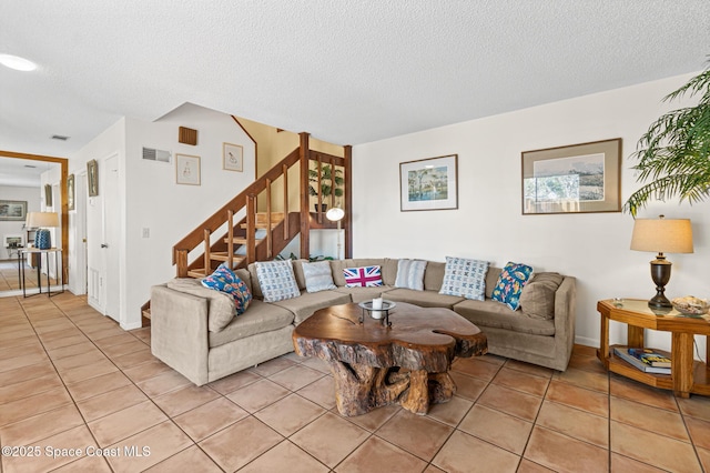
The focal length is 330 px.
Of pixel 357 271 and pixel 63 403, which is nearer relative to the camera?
pixel 63 403

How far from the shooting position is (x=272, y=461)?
1.65 m

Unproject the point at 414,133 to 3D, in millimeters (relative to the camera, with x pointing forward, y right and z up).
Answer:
(4379, 799, 1381)

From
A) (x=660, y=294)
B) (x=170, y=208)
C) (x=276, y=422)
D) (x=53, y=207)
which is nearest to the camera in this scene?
(x=276, y=422)

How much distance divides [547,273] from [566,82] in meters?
1.74

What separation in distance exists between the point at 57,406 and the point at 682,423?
393 centimetres

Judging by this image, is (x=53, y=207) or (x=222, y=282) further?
(x=53, y=207)

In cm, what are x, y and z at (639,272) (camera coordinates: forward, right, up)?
(292, 256, -32)

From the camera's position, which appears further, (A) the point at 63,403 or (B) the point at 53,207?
(B) the point at 53,207

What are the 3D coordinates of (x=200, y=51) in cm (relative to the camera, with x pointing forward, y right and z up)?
(229, -109, 130)

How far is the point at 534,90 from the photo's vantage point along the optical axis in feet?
9.86

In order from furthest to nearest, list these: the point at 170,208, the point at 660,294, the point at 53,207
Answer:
the point at 53,207
the point at 170,208
the point at 660,294

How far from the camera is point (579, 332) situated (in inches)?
127

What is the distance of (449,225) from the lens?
13.4 feet

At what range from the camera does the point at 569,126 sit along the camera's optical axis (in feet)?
10.6

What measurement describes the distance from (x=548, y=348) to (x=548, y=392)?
41 centimetres

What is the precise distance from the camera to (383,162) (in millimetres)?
4711

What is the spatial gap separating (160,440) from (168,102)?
2968 millimetres

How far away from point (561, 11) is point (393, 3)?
3.28ft

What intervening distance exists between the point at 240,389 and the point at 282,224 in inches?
88.8

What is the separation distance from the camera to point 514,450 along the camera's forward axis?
5.65 feet

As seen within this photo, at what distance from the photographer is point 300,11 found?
1.87 meters

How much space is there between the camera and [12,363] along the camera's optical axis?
9.25 ft
